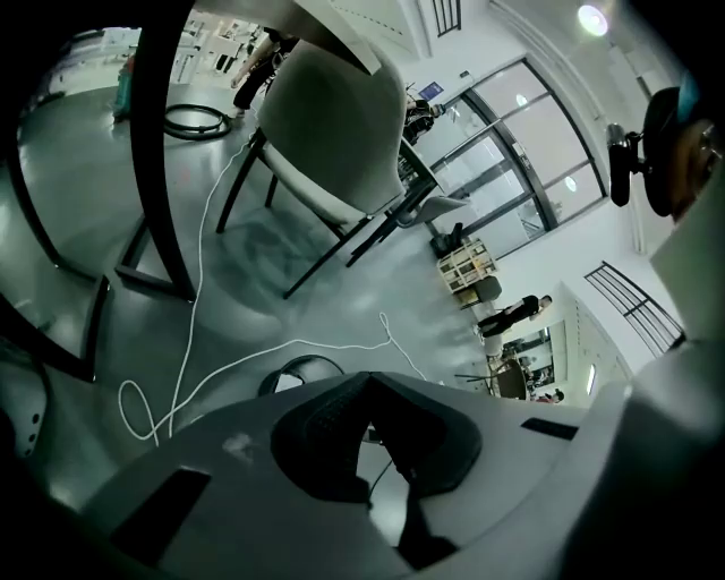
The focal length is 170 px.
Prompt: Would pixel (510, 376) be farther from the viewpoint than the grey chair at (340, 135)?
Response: Yes

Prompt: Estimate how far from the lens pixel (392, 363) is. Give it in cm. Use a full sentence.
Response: Along the camera's viewing axis, pixel (392, 363) is 103.1 centimetres out.

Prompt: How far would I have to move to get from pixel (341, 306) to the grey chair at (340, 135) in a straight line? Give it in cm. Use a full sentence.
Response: The direct distance between pixel (341, 306) and the grey chair at (340, 135) works out to 79.8 centimetres.

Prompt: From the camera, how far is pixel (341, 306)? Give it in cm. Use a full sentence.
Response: Pixel (341, 306) appears at a camera distance of 94.1 centimetres.

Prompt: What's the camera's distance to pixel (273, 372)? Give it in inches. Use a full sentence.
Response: The z-distance from the camera to pixel (273, 372) is 21.8 inches.

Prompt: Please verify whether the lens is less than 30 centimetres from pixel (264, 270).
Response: No

